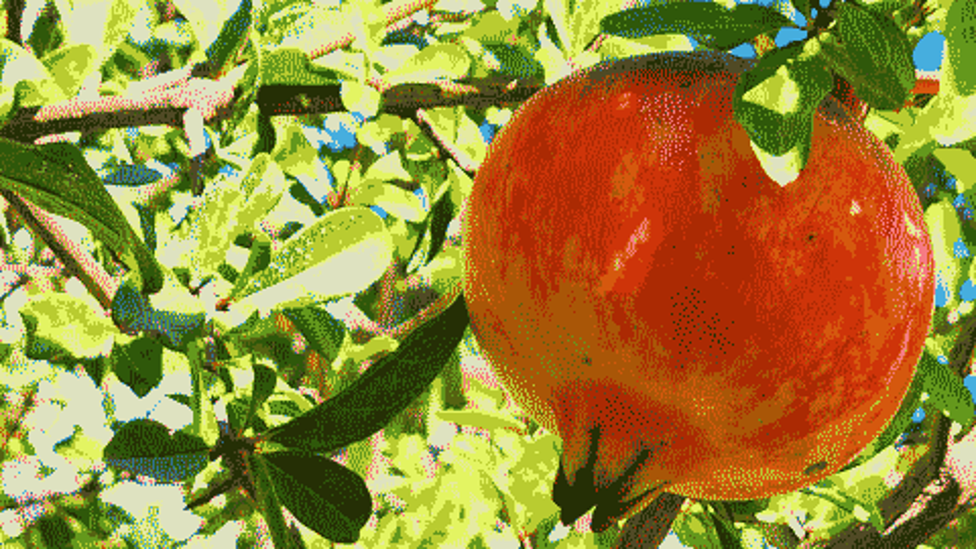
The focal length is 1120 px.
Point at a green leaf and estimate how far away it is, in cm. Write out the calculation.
Location: (379, 389)
Edges: (287, 446), (466, 322)
Apparent size = sqrt((466 - 287)^2 + (446 - 322)^2) = 218 px
Actual size: about 4.4 cm
Depth = focal length * actual size / apparent size = 1120 * 4.4 / 218 = 22.6 cm
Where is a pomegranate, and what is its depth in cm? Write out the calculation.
Location: (692, 285)
Edges: (484, 163), (895, 407)
Apparent size = sqrt((895 - 484)^2 + (407 - 163)^2) = 478 px
Actual size: about 8.3 cm
Depth = focal length * actual size / apparent size = 1120 * 8.3 / 478 = 19.4 cm
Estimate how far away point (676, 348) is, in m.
0.188
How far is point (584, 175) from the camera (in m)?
0.195
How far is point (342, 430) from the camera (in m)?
0.227
